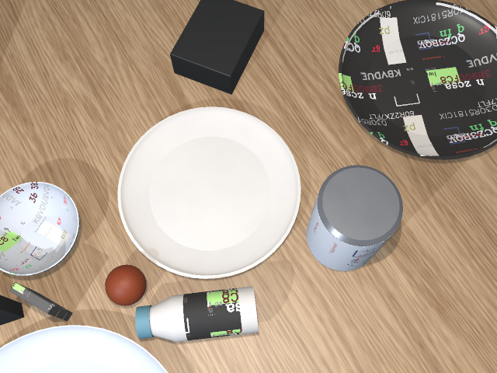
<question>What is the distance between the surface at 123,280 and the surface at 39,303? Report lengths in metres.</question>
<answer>0.077</answer>
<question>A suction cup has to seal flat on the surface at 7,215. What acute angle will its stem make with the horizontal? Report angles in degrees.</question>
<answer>44</answer>
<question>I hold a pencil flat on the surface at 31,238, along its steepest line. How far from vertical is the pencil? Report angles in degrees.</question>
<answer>90</answer>
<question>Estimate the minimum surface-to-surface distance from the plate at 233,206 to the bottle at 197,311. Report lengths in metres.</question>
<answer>0.014</answer>
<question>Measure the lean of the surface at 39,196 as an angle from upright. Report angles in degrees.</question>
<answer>43</answer>
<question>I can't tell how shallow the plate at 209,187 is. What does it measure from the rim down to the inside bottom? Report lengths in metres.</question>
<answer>0.011</answer>
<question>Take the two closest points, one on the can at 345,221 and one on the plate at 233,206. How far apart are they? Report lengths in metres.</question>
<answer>0.014</answer>
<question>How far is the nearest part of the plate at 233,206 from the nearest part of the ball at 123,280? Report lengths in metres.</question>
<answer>0.014</answer>
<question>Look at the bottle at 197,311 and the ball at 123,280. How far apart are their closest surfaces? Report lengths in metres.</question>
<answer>0.006</answer>
